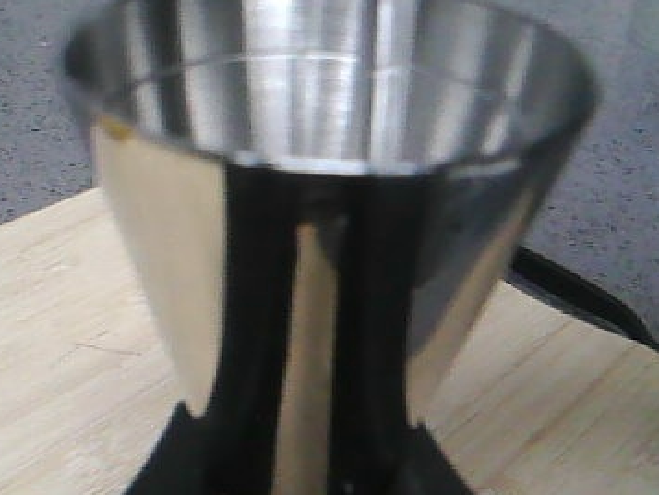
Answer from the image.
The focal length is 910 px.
### depth of point x=543, y=442
25.1 cm

### What's the camera's distance to point x=283, y=422?
8.4 cm

### Which one is more in the foreground, point x=8, y=324 or point x=383, y=180?
Point x=383, y=180

### Which has the larger depth value, point x=611, y=385 or point x=292, y=226?
Point x=611, y=385

### How far does the camera sit from point x=436, y=316?
8.1 cm

### How far is point x=8, y=324 away from point x=292, y=226?
22.2 cm

